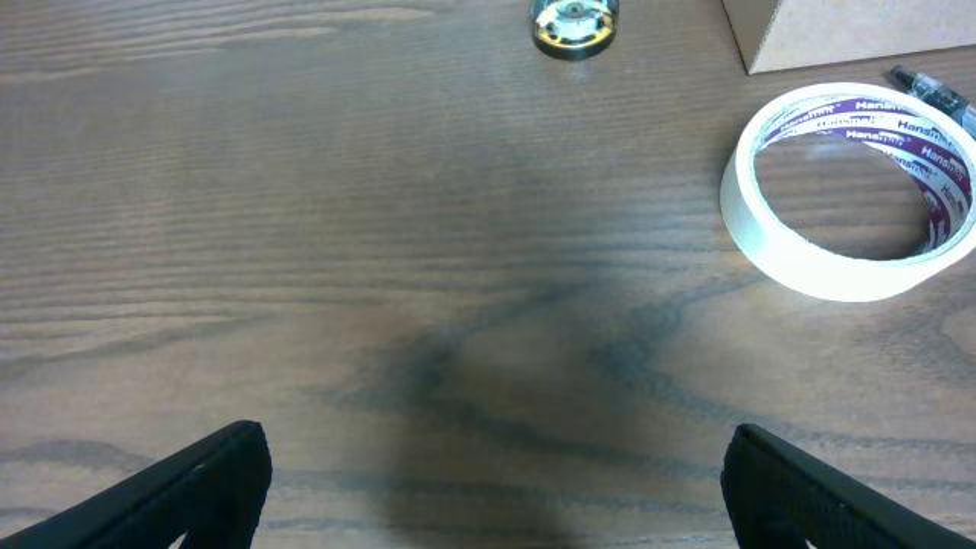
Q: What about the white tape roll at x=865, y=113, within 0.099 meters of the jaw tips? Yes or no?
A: no
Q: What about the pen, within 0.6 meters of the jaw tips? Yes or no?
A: yes
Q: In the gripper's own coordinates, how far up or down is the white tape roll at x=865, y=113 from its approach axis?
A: up: 0.042 meters
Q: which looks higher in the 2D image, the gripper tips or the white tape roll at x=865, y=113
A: the white tape roll at x=865, y=113
